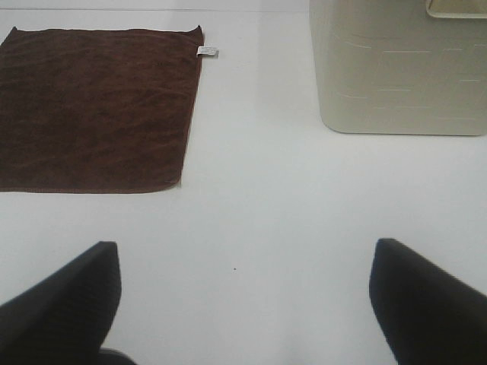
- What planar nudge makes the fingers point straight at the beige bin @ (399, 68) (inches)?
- right by 6.7 inches / up by 1.1 inches
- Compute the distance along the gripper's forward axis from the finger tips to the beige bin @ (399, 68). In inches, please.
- 12.1 inches
